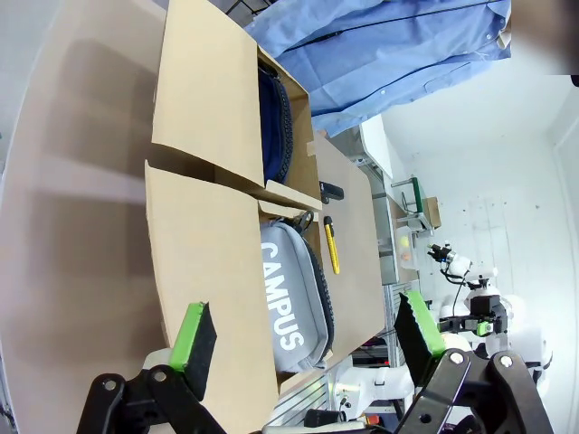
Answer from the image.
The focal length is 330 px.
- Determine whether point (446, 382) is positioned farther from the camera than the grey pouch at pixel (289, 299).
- no
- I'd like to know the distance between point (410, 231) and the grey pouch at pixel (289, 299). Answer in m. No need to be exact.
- Around 2.29 meters, point to point.
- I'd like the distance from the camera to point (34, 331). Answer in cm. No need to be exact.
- I'd estimate 21 centimeters.
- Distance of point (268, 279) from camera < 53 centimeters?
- yes
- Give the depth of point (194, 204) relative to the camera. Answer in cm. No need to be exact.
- It's about 26 centimeters away.
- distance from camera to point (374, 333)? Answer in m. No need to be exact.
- The depth is 1.02 meters.
